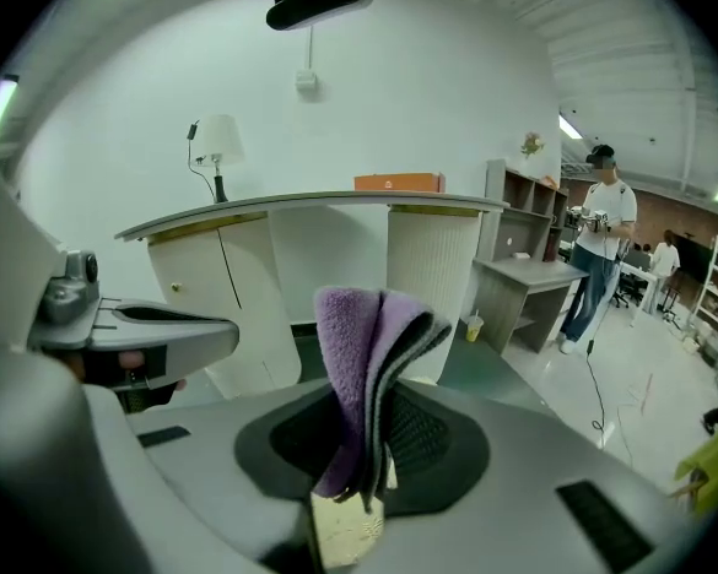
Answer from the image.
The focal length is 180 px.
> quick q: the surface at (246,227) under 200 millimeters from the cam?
no
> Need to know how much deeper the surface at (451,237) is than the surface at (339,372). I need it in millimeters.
approx. 354 millimeters
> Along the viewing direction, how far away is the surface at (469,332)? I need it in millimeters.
approx. 988 millimeters
